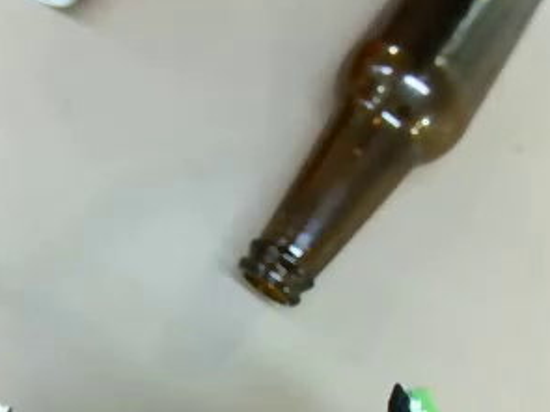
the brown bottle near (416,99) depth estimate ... 0.236 m
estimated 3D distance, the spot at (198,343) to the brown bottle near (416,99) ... 0.119 m
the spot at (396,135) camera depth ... 0.238 m
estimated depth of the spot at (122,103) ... 0.257 m
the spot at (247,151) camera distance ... 0.267 m
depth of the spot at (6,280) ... 0.234 m
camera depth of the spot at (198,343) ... 0.248 m
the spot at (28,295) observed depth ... 0.235 m
